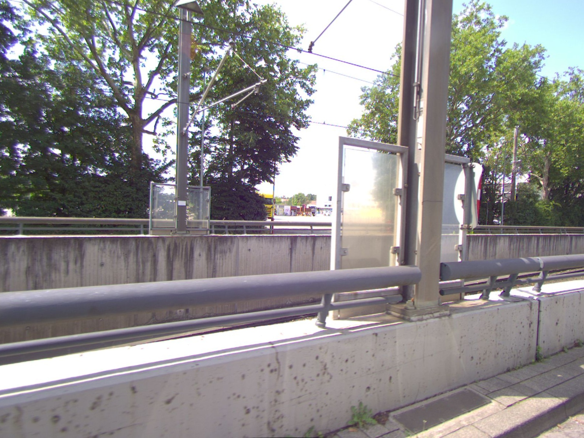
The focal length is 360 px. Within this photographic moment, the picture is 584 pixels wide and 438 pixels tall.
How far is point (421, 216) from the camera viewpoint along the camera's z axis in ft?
9.09

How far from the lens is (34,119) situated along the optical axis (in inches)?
635

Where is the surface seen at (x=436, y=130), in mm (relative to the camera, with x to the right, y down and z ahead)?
(1118, -656, 2789)

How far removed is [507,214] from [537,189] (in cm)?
881

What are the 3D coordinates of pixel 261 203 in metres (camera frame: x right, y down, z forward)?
(-1.89, -0.95, 22.54)

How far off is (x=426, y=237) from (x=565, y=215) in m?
52.5

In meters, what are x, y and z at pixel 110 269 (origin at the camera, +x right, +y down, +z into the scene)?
(-4.35, 1.16, 8.62)

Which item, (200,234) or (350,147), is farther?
(200,234)

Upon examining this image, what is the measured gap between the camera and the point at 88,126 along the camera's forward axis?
2057cm

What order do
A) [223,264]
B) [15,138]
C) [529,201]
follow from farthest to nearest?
1. [529,201]
2. [15,138]
3. [223,264]

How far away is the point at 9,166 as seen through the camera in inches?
638

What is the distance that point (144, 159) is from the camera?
62.7ft

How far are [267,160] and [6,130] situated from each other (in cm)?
1270

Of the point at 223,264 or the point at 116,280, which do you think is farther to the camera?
the point at 223,264

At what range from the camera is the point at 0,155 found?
58.9 feet

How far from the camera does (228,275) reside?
10187 mm

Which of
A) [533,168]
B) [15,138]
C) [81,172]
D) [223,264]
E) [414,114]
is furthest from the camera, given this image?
[533,168]

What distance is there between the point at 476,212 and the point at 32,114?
21.2 m

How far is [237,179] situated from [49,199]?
31.5 feet

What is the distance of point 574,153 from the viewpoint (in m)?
42.6

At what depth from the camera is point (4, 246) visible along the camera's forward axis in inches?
298

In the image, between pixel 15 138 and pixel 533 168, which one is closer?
pixel 15 138

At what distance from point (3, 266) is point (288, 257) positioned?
700 cm
